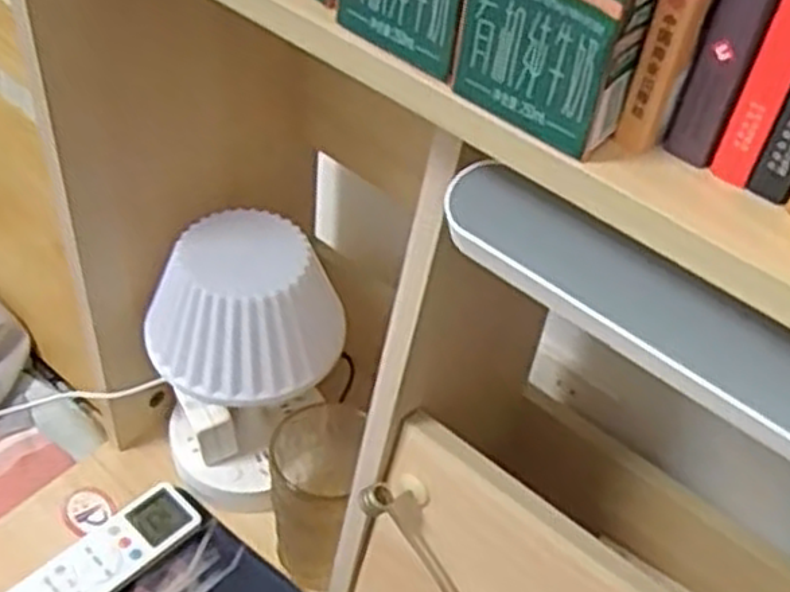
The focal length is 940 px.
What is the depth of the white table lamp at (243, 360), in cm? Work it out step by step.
Endpoints: (243, 209), (243, 512)
Actual size ~ 22.2 cm
Apparent size = 512 - 209 = 303 px
Distance from the camera = focal length * actual size / apparent size = 940 * 22.2 / 303 = 68.9 cm
